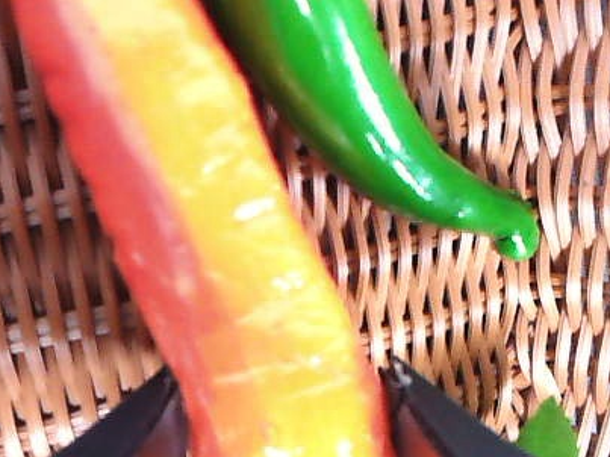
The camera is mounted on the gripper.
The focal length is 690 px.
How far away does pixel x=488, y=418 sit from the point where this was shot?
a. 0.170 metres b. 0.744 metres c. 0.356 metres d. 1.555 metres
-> a
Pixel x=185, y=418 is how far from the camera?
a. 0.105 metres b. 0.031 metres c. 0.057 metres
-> a
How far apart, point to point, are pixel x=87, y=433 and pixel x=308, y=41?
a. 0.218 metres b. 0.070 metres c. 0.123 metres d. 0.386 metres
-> b
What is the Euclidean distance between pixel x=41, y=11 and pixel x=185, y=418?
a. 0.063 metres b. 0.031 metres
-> a
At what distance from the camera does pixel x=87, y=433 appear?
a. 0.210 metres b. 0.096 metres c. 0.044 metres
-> b
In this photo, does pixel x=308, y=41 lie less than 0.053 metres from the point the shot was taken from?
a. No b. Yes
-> a
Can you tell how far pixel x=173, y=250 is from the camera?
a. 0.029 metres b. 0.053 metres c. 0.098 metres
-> c
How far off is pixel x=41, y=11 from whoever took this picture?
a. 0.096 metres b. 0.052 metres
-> a
